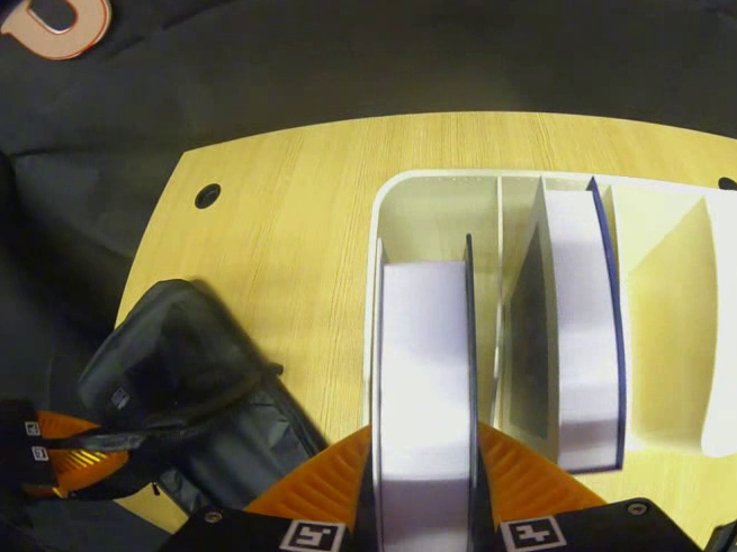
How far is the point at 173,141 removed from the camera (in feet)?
1.953

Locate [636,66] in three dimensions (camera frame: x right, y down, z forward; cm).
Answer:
(30.8, -29.7, 27.5)

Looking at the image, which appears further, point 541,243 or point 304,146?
point 304,146

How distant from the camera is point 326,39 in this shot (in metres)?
0.348

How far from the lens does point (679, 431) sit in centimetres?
18.2

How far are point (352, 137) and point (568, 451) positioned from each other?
0.527 meters

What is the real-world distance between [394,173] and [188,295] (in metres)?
0.317

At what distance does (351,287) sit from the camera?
41.2 centimetres

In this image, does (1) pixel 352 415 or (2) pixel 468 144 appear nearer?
(1) pixel 352 415

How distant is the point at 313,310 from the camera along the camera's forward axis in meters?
0.414

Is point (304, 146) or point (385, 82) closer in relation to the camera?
point (385, 82)

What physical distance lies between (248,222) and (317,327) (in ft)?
0.726

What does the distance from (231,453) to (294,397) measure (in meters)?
0.117

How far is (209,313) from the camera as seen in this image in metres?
0.399

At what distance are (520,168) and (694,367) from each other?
1.109ft

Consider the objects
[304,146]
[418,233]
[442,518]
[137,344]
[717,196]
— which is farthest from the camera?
[304,146]

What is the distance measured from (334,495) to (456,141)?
0.488m

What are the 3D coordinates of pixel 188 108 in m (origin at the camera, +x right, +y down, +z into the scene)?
(-0.311, -0.315, 0.493)

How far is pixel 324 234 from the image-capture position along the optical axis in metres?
0.455

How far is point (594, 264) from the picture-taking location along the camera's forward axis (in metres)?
0.139

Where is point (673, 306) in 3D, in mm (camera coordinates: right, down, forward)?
(258, 28, 228)

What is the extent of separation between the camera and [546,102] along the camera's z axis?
409 mm

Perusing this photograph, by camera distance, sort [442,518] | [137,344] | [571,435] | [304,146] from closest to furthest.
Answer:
[442,518] < [571,435] < [137,344] < [304,146]
